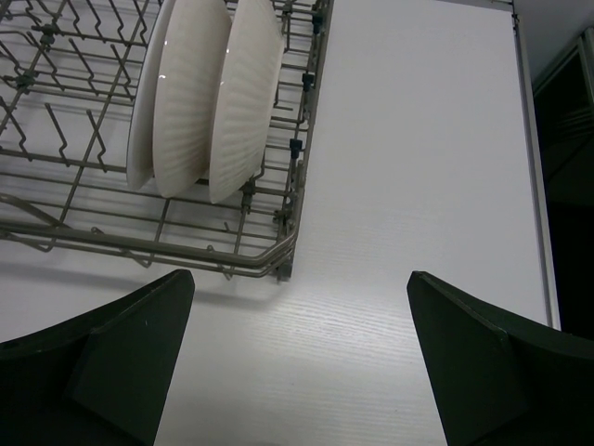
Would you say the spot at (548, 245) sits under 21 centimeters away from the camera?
No
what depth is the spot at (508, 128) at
52.5 centimeters
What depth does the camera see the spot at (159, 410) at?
11.8 centimeters
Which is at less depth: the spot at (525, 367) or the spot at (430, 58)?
The spot at (525, 367)
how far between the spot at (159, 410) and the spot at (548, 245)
50.5 centimeters
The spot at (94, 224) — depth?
42.3 centimeters
